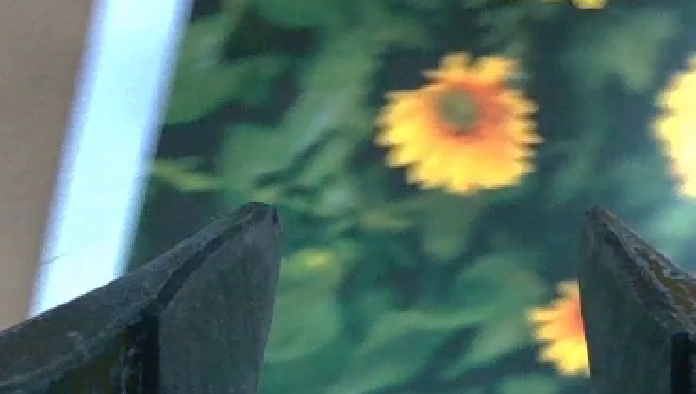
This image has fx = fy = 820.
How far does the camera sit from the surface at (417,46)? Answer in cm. 20.2 cm.
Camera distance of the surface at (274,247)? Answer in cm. Somewhere near 14.8 cm.
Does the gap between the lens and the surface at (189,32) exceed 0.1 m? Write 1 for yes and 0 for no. 1
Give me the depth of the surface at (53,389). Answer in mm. About 74 mm.
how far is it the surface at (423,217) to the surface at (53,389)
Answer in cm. Around 16.0 cm.
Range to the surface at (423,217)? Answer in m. It's 0.227 m away.
